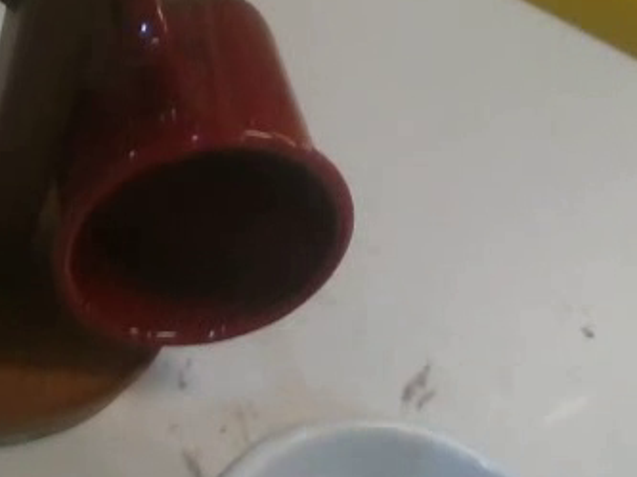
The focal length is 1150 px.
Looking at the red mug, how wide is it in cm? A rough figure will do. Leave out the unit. 9
